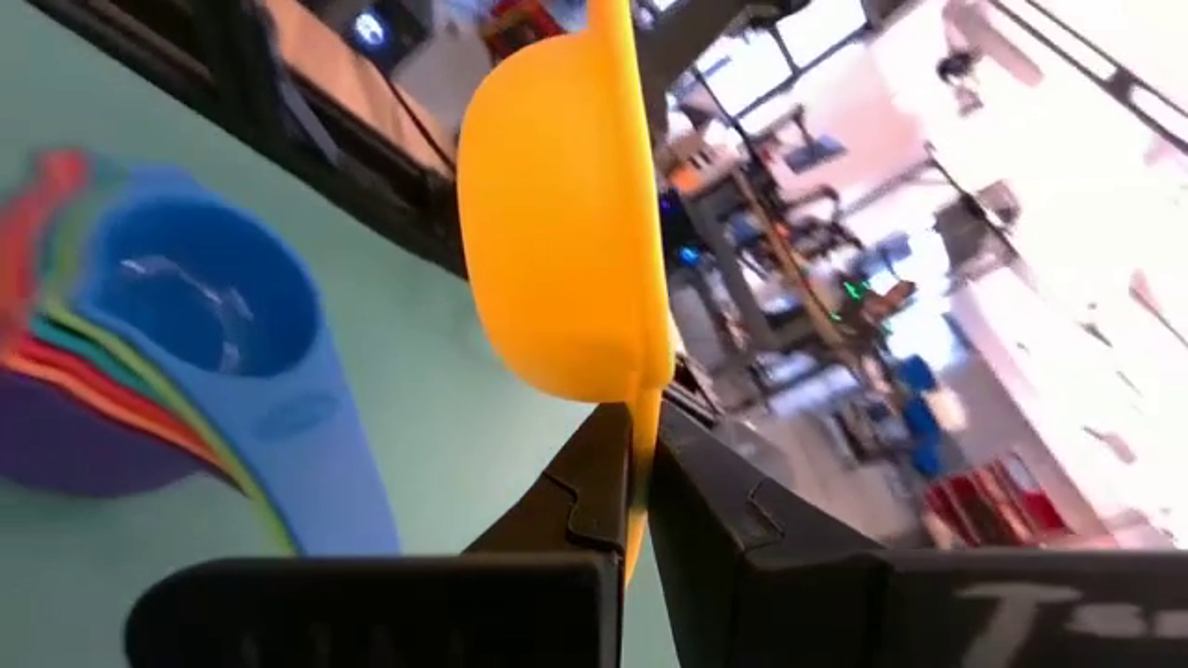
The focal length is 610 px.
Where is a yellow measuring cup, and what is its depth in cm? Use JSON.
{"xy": [555, 205], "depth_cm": 8.0}
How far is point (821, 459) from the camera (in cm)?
348.1
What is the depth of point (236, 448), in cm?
13.2
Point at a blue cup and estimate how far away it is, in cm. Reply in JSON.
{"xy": [195, 305], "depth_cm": 17.7}
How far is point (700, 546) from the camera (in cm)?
7.4
